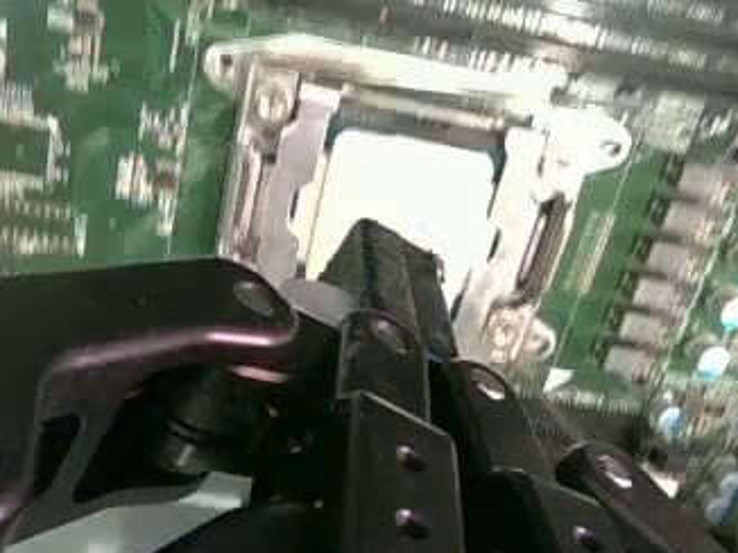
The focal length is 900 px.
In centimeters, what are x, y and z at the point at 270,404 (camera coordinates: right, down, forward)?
(-1.2, 1.6, 11.1)

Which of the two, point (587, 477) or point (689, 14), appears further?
point (689, 14)

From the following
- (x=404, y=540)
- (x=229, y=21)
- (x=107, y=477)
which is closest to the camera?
(x=404, y=540)

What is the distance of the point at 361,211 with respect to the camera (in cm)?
21.9

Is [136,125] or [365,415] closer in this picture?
[365,415]

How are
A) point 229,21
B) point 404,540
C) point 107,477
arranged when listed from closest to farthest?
point 404,540 → point 107,477 → point 229,21

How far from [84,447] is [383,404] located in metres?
0.033

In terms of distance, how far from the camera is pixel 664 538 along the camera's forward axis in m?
0.109

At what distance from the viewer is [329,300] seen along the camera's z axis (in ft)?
0.450

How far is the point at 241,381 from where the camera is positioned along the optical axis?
107mm

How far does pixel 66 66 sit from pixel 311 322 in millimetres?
119

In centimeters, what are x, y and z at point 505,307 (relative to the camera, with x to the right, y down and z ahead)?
(3.6, 0.8, 23.7)

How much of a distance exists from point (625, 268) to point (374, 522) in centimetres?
17.4

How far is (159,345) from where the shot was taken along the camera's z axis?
0.096 meters

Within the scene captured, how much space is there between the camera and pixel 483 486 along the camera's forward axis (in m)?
0.105

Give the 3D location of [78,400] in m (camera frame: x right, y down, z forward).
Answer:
(-0.029, 0.012, 0.088)

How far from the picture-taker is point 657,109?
22.1 centimetres

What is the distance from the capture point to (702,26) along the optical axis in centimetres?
21.1

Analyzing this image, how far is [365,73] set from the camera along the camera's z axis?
0.691 ft

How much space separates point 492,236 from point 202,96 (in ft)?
0.257

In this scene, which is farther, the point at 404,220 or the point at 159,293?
the point at 404,220

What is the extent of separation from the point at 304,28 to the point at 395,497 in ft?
0.480

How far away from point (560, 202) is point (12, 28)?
0.449 ft
